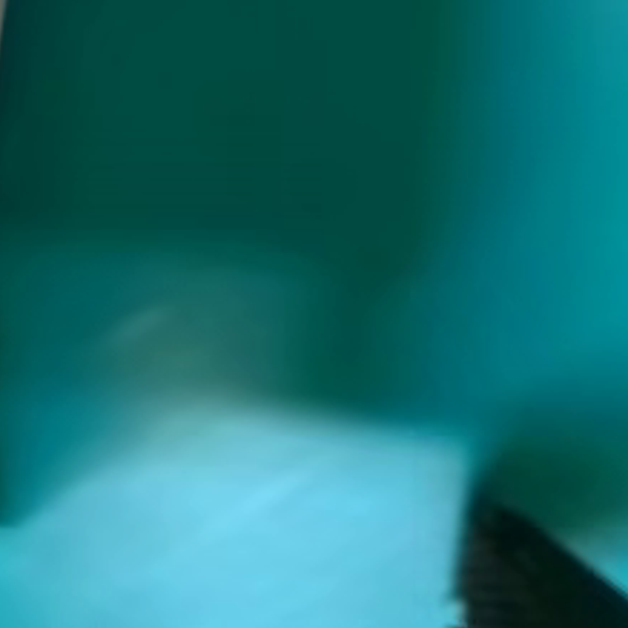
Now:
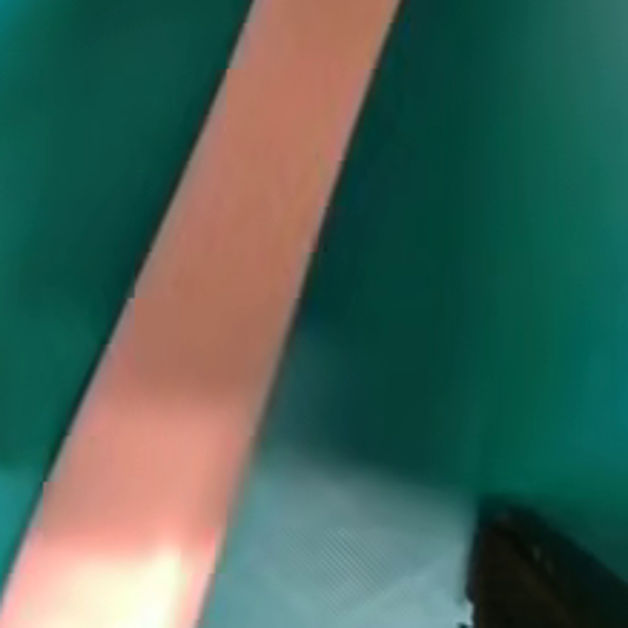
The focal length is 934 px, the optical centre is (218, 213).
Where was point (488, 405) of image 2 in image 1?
[52, 394]
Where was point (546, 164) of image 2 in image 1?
[85, 165]
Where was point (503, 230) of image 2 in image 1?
[50, 228]
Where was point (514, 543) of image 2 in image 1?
on the gripper
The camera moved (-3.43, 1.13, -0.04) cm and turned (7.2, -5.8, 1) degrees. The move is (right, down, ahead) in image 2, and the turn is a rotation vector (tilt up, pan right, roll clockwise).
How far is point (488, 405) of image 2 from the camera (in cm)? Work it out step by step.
Match in image 1: (52, 394)
Lens distortion: small
With the camera's turn undone = (52, 394) rotated by (-7.2, 5.8, -1) degrees = (149, 519)
Disparity in x = 149 - 488 = -339 px
Pixels from centre = 149 - 218 = -69 px
Depth = (focal length · move right - pixels from centre · move ahead) / disparity = (934 · (-3.43) - (-69) · (-0.04)) / (-339) = (-3203.62 - 2.76) / (-339) = -3206.38 / (-339) = 9.5 cm
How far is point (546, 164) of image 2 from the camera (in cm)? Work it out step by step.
Match in image 1: (85, 165)
Lens distortion: small
With the camera's turn undone = (85, 165) rotated by (-7.2, 5.8, -1) degrees = (181, 284)
Disparity in x = 181 - 546 = -365 px
Pixels from centre = 181 - 218 = -37 px
Depth = (focal length · move right - pixels from centre · move ahead) / disparity = (934 · (-3.43) - (-37) · (-0.04)) / (-365) = (-3203.62 - 1.48) / (-365) = -3205.1 / (-365) = 8.8 cm
